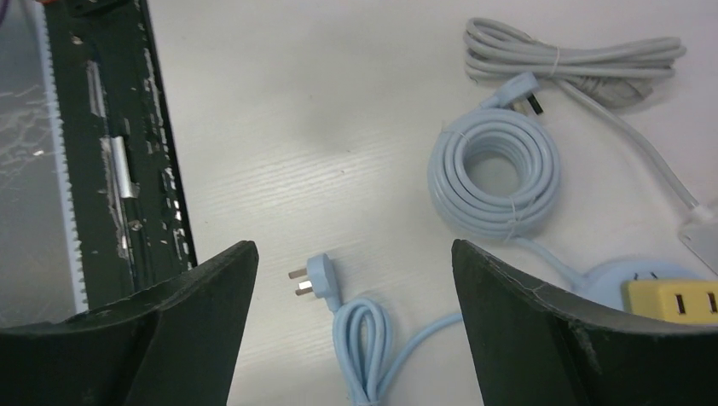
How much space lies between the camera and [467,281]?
0.128 meters

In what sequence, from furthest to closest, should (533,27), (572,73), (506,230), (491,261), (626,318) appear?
(533,27) → (572,73) → (506,230) → (491,261) → (626,318)

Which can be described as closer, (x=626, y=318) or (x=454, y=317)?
(x=626, y=318)

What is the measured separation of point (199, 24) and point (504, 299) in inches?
17.09

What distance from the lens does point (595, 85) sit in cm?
31.4

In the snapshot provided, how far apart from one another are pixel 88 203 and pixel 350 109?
11.36 inches

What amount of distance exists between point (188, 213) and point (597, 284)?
0.366 m

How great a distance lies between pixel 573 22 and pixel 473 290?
342 mm

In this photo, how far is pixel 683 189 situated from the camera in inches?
11.37

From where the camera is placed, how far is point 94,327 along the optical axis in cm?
6.3

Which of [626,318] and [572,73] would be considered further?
[572,73]

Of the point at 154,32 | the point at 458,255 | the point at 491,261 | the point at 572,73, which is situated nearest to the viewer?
the point at 491,261

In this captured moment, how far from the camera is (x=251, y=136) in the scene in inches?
14.58

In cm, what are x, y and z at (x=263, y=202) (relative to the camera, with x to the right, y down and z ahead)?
(-9.3, 0.0, 35.6)

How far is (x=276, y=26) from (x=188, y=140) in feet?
0.495

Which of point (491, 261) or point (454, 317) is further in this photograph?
point (454, 317)

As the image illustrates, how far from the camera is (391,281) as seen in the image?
1.071 feet

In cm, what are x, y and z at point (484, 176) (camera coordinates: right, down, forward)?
(11.3, -2.3, 33.2)

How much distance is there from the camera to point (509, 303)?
0.307ft

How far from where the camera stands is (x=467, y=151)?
0.310m

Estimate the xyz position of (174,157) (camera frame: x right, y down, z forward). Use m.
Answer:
(-0.191, -0.047, 0.379)

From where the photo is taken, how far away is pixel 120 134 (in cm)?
39.0

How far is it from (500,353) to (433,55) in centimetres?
32.1
